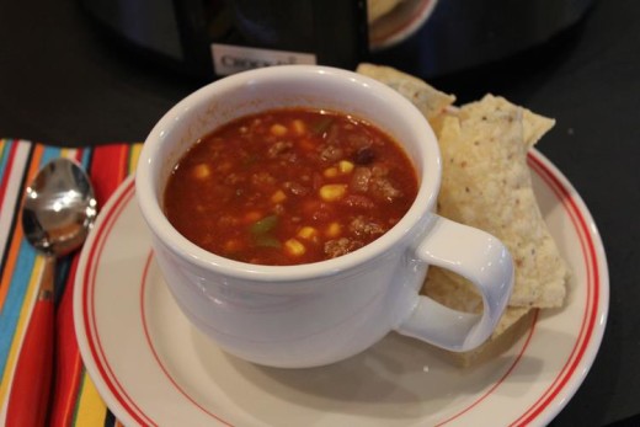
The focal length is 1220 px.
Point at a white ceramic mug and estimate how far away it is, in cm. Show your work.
Location: (339, 283)
Opposite edges: (143, 150), (494, 327)
Span in pixels = sqrt((494 - 143)**2 + (327 - 150)**2) = 393 px
Actual span ~ 14.3 cm
Distance = focal length * actual span / span in pixels = 1220 * 14.3 / 393 = 44.4 cm
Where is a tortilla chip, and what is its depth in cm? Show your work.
Location: (502, 193)
Opposite edges: (468, 105), (544, 307)
Span in pixels = sqrt((544 - 468)**2 + (307 - 105)**2) = 216 px
Actual span ~ 8.7 cm
Distance = focal length * actual span / span in pixels = 1220 * 8.7 / 216 = 49.1 cm
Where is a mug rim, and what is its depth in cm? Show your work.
Location: (291, 270)
Opposite edges: (136, 193), (441, 161)
Span in pixels = sqrt((441 - 136)**2 + (193 - 161)**2) = 307 px
Actual span ~ 11.1 cm
Distance = focal length * actual span / span in pixels = 1220 * 11.1 / 307 = 44.1 cm
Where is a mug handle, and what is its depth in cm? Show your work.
Location: (472, 267)
Opposite edges: (443, 347), (476, 229)
Span in pixels = sqrt((476 - 443)**2 + (347 - 229)**2) = 123 px
Actual span ~ 4.3 cm
Distance = focal length * actual span / span in pixels = 1220 * 4.3 / 123 = 42.7 cm
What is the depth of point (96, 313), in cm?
49.2
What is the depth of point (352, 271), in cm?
41.7
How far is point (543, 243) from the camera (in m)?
0.492
